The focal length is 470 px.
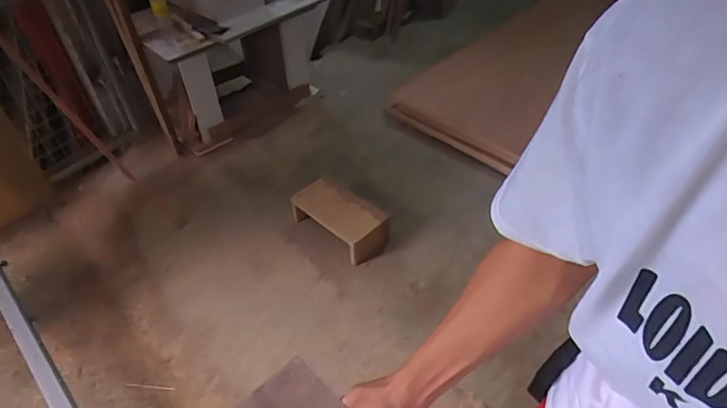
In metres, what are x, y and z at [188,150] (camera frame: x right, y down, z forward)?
(-0.901, -0.275, 2.393)

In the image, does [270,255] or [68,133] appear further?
[68,133]

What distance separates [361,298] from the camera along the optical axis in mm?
1657

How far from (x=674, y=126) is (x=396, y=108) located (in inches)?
91.05

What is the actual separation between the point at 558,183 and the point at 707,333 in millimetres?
134

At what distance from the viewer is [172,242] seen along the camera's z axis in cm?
198.1

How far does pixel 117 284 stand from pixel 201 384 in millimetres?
645

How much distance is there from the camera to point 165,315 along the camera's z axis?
1754 mm

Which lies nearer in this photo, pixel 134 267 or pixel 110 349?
pixel 110 349

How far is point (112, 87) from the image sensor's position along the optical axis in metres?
2.308

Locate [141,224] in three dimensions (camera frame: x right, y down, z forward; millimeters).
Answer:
(-944, 89, 1975)

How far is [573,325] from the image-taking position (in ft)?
1.255

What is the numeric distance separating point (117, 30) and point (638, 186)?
8.156 feet

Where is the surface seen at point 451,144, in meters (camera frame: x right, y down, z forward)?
(0.416, -0.283, 2.228)

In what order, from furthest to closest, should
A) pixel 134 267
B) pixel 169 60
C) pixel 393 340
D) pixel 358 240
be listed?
1. pixel 169 60
2. pixel 134 267
3. pixel 358 240
4. pixel 393 340

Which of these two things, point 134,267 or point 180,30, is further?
point 180,30

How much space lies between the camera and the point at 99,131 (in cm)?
232.0

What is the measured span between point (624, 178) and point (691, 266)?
59mm

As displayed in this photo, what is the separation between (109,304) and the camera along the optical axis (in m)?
1.858

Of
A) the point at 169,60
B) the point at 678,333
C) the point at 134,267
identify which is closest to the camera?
the point at 678,333

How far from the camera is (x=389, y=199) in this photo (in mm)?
1903

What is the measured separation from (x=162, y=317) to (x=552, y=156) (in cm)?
173.4

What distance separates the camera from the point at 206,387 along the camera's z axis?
153.5cm
